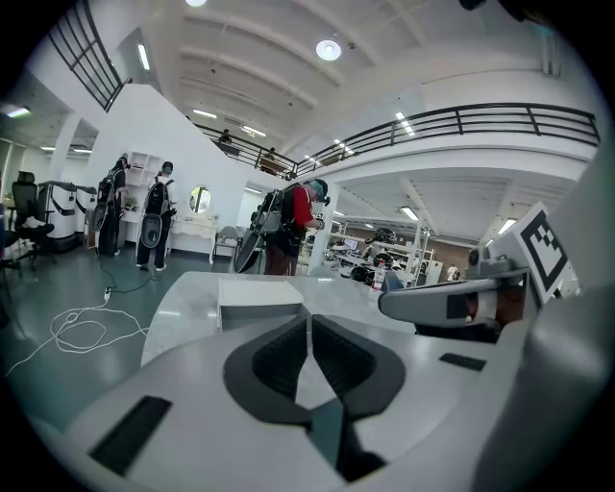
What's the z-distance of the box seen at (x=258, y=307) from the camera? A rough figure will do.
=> Approx. 0.36 metres.
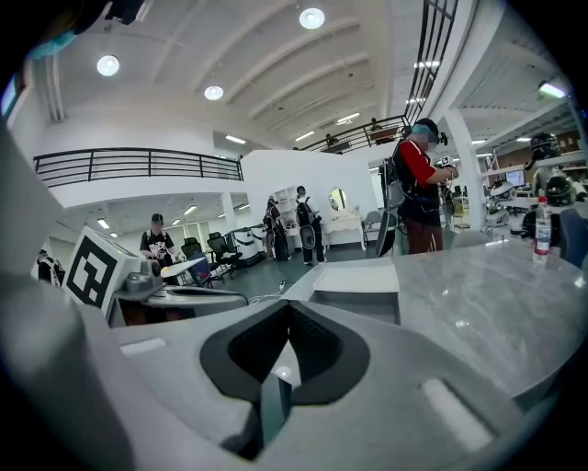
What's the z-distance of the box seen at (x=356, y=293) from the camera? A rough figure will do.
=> Approx. 0.35 metres.
